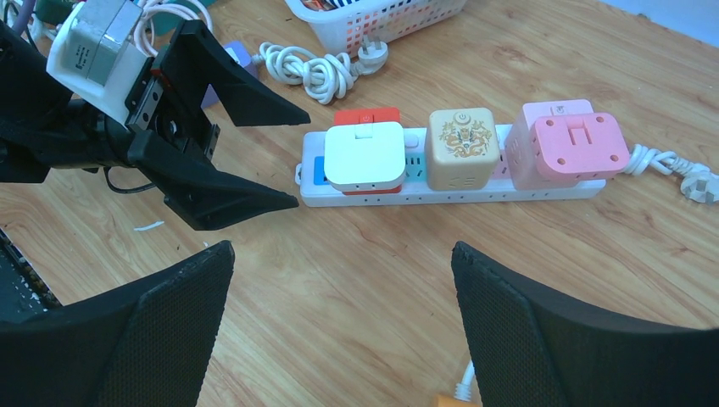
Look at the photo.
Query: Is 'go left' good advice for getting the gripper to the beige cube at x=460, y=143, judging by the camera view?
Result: no
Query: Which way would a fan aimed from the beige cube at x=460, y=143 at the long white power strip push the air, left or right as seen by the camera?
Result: left
